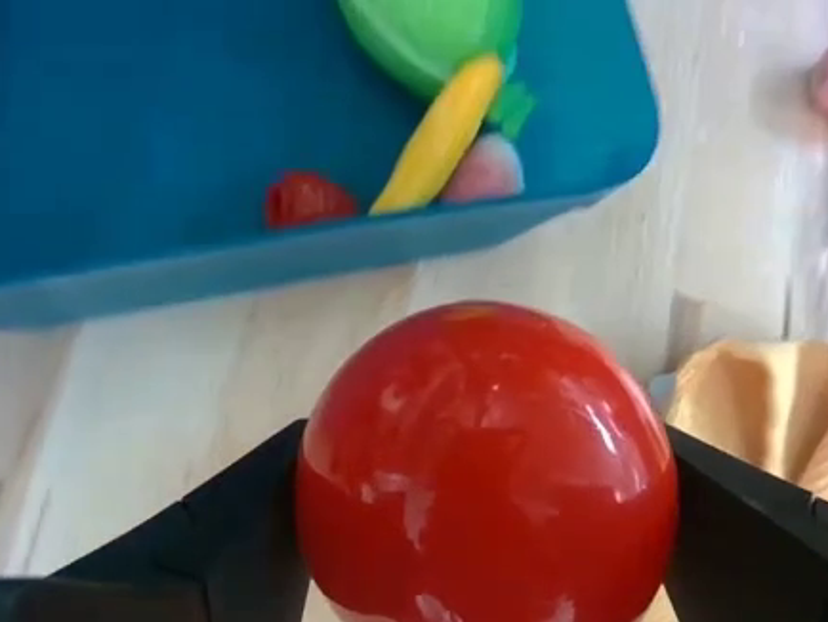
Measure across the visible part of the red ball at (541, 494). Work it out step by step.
Real size ~ 5.0 cm
Opposite edges: (296, 494), (676, 494)
Size in pixels = 676 - 296 = 380 px
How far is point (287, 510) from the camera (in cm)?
8.1
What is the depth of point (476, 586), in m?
0.073
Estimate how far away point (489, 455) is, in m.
0.074
